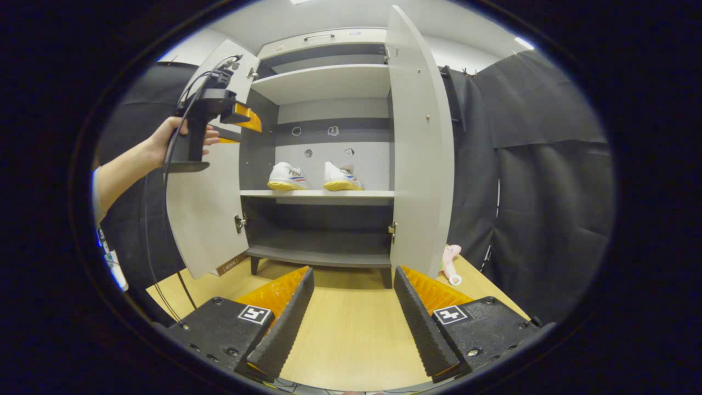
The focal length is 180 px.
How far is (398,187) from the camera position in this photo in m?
0.378

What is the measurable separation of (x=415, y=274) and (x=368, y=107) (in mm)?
730

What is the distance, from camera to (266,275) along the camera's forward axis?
0.507 meters

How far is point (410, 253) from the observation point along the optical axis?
0.883 ft

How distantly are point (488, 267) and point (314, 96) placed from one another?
1.559 m

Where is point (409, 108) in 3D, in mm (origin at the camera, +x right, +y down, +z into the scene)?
(103, -188, 258)

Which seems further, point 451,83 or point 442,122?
point 451,83

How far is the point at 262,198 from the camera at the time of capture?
609 millimetres

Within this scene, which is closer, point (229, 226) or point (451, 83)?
point (229, 226)

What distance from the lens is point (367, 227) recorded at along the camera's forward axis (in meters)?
0.705

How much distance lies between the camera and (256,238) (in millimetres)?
548

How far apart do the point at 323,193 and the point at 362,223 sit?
31.5cm

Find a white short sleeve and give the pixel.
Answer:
(96,197)

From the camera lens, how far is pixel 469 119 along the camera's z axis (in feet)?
2.592

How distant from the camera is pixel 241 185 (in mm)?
476

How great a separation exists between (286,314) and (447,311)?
8.7 centimetres

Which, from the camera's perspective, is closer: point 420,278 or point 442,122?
point 420,278

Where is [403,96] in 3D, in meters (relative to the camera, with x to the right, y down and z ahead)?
(0.105, -0.243, 0.285)
